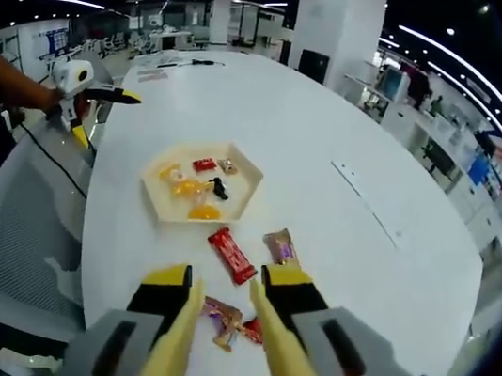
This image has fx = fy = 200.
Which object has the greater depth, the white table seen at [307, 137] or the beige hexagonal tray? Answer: white table
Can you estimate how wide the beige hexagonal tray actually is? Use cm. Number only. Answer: 20.9
